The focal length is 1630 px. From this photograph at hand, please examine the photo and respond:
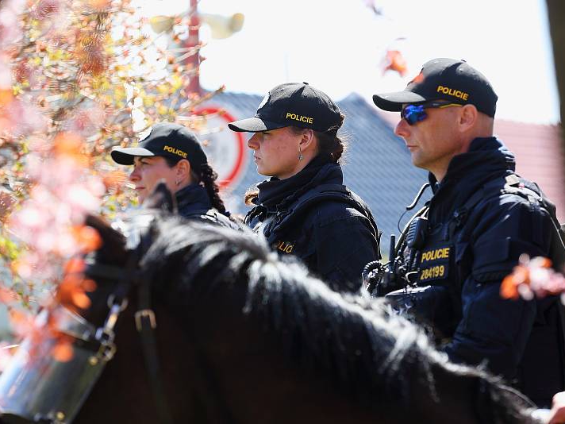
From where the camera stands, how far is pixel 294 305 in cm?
382

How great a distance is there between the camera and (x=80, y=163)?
591cm

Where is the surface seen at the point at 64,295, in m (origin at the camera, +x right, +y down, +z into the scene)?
(-0.51, 0.20, 3.80)

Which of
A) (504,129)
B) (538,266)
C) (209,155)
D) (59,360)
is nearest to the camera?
(59,360)

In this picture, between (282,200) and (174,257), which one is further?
(282,200)

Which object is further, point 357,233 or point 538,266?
point 357,233

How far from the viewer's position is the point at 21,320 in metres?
4.06

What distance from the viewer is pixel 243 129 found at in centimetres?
807

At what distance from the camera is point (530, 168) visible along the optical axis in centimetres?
3163

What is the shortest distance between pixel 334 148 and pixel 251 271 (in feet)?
14.7

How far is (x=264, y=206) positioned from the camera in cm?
839

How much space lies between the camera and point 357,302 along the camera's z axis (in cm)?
415

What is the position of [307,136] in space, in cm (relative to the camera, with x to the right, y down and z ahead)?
(13, -38, 820)

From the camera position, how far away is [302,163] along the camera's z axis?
8.20 m

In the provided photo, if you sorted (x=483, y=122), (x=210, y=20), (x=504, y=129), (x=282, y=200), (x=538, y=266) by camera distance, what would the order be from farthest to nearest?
(x=504, y=129)
(x=210, y=20)
(x=282, y=200)
(x=483, y=122)
(x=538, y=266)

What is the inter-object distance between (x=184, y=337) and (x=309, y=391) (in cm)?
32

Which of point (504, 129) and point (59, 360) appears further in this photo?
point (504, 129)

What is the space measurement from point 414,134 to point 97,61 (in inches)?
145

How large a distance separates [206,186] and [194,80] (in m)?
7.44

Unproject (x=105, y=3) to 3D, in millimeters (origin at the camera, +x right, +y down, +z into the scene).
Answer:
(-1014, -1197, 9368)

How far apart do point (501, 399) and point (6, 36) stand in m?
4.59

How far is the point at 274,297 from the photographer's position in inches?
151

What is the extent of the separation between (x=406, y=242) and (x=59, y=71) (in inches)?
185
